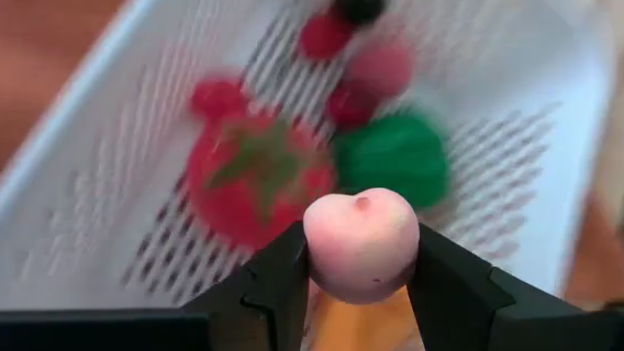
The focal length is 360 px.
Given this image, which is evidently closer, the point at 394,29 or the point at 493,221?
the point at 493,221

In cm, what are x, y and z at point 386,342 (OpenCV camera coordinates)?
(3.1, 7.1, 14.8)

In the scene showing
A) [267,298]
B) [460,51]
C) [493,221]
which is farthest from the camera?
[460,51]

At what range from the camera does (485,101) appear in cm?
18.5

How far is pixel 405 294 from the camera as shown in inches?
5.85

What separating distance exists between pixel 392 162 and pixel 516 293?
0.10 m

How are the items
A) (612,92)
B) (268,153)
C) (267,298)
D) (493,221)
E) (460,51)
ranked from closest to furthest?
(267,298) → (268,153) → (493,221) → (460,51) → (612,92)

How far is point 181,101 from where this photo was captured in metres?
0.15

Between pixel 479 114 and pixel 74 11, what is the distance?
20.0 centimetres

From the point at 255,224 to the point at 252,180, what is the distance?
1.6 cm

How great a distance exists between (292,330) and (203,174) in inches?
2.75

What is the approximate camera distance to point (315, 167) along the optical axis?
0.450 feet

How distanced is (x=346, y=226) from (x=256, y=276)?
0.03 metres

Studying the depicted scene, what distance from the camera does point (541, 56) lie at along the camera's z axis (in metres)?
0.15

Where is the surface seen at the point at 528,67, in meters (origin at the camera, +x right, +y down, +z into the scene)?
(0.101, -0.050, 0.159)

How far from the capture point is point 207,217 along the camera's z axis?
0.427ft

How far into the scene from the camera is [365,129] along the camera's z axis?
172 millimetres

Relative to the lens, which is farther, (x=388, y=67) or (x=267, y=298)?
(x=388, y=67)

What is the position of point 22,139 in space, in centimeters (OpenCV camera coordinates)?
(-10.2, -1.3, 13.0)

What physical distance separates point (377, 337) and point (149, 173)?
11.7 centimetres

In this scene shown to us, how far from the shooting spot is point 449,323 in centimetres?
7.2

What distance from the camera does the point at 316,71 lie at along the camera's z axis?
7.43 inches
